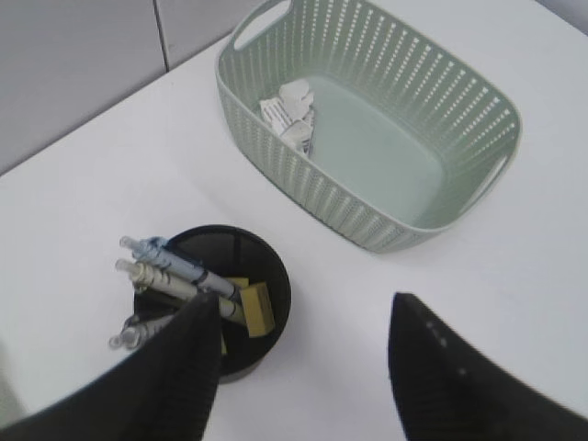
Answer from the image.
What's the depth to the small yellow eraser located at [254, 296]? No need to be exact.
Roughly 285 millimetres
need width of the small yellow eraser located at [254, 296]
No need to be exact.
Roughly 17 millimetres
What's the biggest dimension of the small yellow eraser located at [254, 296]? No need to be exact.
Roughly 31 millimetres
